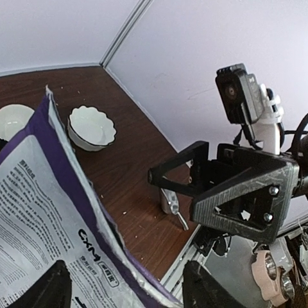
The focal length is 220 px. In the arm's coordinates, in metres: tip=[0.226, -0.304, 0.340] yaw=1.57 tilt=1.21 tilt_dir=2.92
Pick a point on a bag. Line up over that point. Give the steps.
Bag: at (30, 212)
Where the gripper would land: (33, 295)
Error right in the picture: about -0.044 m
Error up in the picture: about 0.063 m
Picture right, in the arm's axes = (cos(yaw), sin(yaw)) = (cos(1.57), sin(1.57)) = (0.001, 1.000)
Picture up, in the arm's axes = (-sin(yaw), cos(yaw)) = (-1.000, 0.001)
Move = error right * picture right + error up * picture up = -0.044 * (0.001, 1.000) + 0.063 * (-1.000, 0.001) = (-0.063, -0.044) m
New position = tip + move = (0.226, -0.304) + (-0.063, -0.044) = (0.163, -0.348) m
Length of the move = sqrt((-0.063)^2 + (-0.044)^2) = 0.077 m
Lined up already (within 0.02 m)? 0.077 >= 0.02, so no
